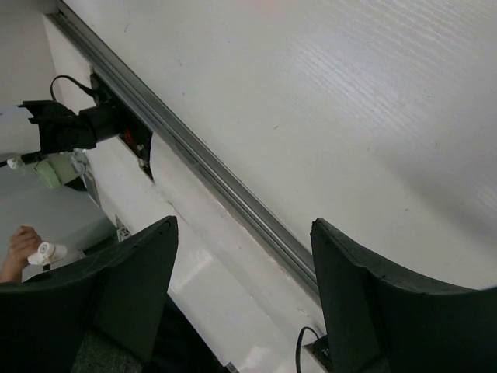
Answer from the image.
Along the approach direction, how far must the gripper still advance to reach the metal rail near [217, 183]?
208 millimeters
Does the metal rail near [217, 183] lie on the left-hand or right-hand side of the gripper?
Left
